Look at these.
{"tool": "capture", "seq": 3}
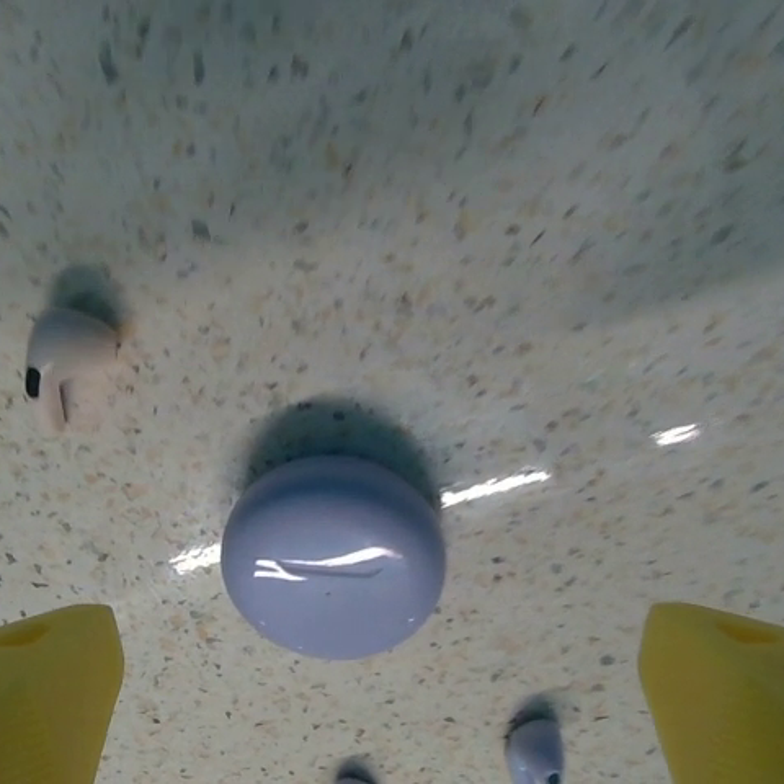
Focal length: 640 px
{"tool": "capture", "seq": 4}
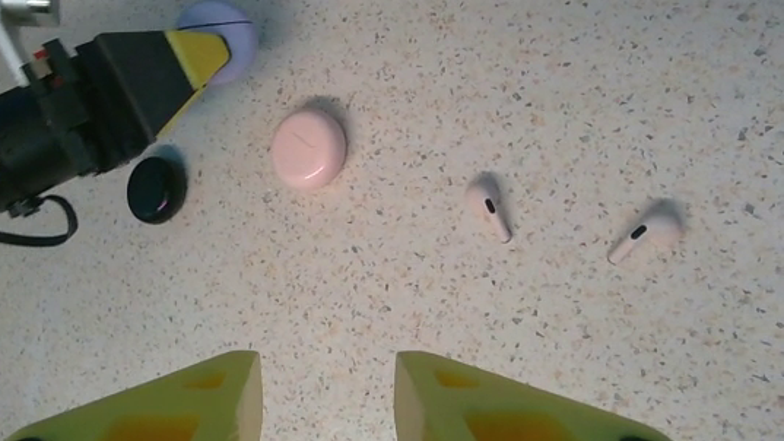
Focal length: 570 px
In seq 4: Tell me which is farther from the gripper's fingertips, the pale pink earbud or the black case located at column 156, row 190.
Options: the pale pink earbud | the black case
the black case
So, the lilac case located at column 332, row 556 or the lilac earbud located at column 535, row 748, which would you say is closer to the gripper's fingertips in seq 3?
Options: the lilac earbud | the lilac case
the lilac case
